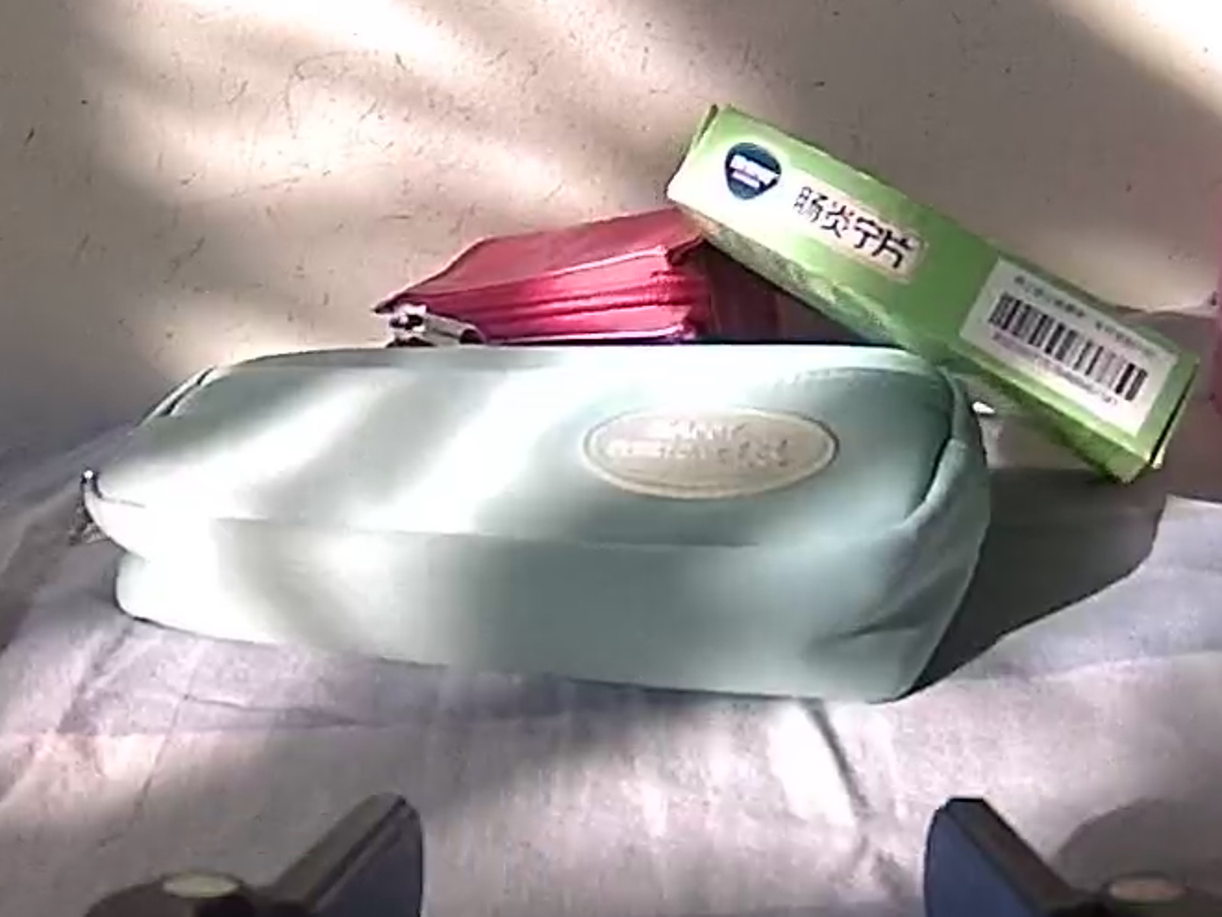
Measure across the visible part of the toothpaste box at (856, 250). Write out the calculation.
True size ≈ 12.3 cm
Edge pixels: (685, 157), (1171, 423)
Size in the image = √((1171 - 685)² + (423 - 157)²) = 554 px
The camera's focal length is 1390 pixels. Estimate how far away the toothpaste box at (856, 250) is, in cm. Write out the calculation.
Distance = focal length · true size / size in the image = 1390 · 12.3 / 554 = 30.9 cm
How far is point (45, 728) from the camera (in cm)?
30.3
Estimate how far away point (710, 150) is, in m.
0.306
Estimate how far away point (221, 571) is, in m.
0.313
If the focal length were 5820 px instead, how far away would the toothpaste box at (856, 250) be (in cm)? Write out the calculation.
Distance = focal length · true size / size in the image = 5820 · 12.3 / 554 = 129.2 cm
